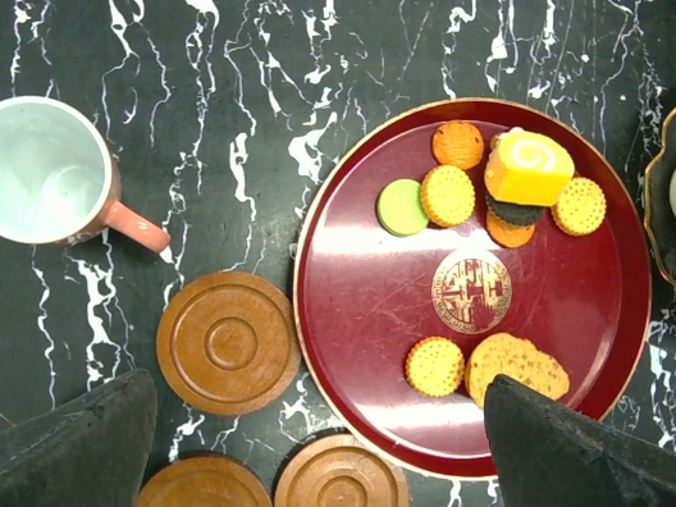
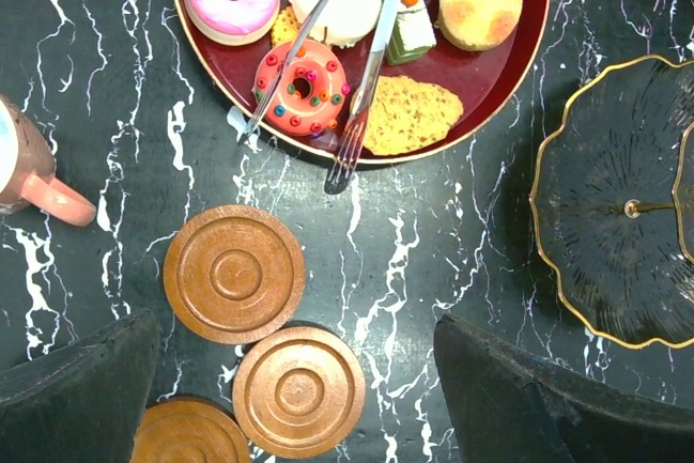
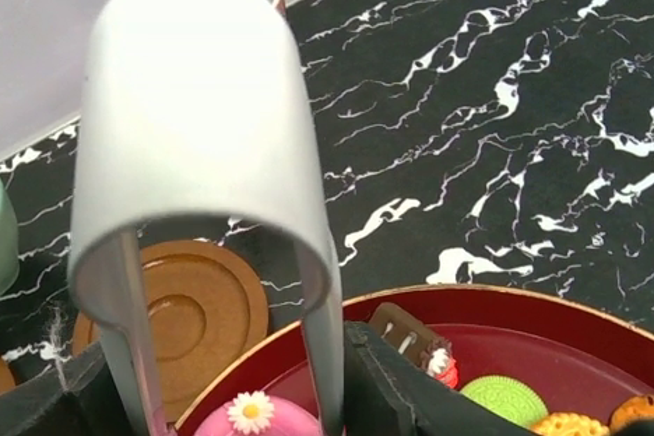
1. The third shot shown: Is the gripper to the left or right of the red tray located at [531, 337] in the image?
left
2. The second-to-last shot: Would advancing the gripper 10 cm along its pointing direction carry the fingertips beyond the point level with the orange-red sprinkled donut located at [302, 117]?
Nope.
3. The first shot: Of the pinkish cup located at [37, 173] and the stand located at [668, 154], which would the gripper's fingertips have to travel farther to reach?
stand
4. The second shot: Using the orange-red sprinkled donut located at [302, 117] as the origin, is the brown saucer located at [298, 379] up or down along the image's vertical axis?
down
